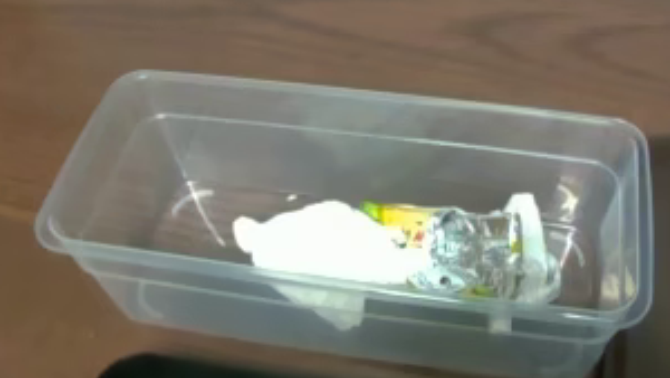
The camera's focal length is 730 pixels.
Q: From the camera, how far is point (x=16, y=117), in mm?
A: ~592 mm
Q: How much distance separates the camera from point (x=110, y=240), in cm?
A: ~45.1 cm
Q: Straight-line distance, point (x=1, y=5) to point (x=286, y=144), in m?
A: ~0.366 m
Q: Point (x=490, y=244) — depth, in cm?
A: ~40.8 cm
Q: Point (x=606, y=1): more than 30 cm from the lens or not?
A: yes
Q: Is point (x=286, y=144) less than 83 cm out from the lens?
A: yes
